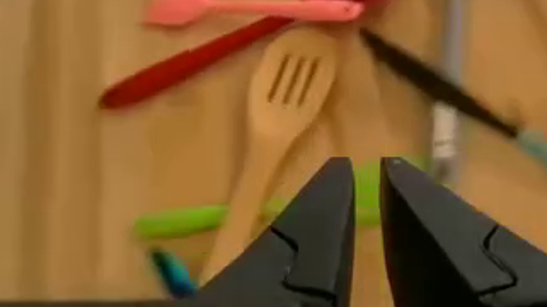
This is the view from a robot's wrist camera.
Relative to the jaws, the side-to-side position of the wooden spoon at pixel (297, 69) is thirty millimetres left.
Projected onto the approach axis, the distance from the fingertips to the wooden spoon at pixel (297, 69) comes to three hundred nine millimetres.
